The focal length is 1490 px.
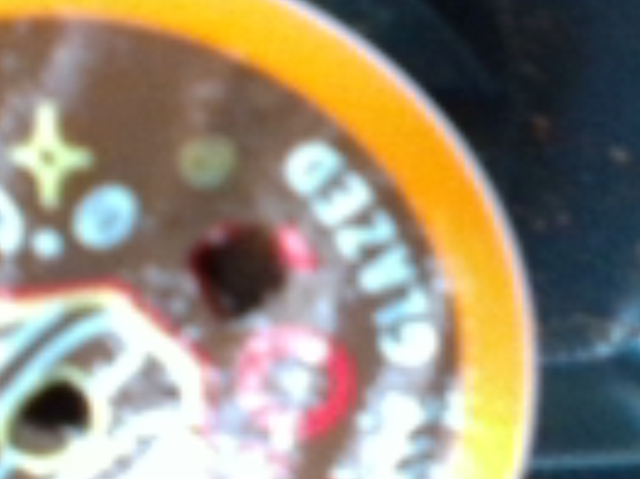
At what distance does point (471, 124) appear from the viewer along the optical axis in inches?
3.71

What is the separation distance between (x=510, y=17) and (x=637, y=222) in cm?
2.4

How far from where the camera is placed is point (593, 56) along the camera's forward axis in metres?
0.101

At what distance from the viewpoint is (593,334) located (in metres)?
0.125

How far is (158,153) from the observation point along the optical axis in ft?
0.250

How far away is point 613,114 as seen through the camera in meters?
0.105

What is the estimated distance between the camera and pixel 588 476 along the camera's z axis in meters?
0.127

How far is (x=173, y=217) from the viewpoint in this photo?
7.8 cm

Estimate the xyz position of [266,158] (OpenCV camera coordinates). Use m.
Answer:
(-0.003, -0.004, 0.077)

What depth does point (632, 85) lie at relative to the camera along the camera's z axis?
10.3cm

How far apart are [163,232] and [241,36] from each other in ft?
0.038

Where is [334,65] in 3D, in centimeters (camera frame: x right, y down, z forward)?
(0.1, -0.9, 7.5)

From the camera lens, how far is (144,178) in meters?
0.077

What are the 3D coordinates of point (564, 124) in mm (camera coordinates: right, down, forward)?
(17, -8, 106)
